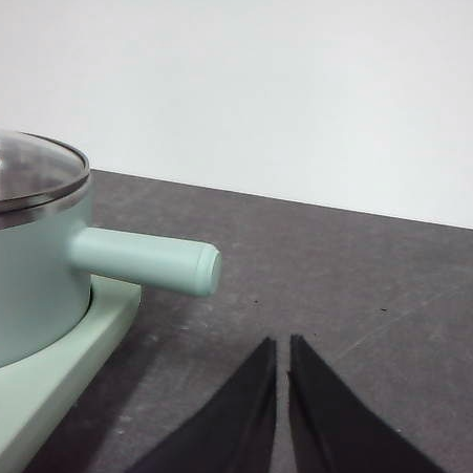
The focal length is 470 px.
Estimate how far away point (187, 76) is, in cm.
69.3
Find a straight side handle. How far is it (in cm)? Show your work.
Location: (148, 260)
Opposite edges: (68, 247), (219, 272)
Apparent size = √((219 - 68)² + (272 - 247)²) = 153 px
True size ≈ 8.4 cm
Depth = focal length × true size / apparent size = 470 × 8.4 / 153 = 25.8 cm
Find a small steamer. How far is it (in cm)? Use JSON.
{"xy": [3, 282], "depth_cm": 23.7}
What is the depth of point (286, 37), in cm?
65.9
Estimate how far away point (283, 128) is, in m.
0.706
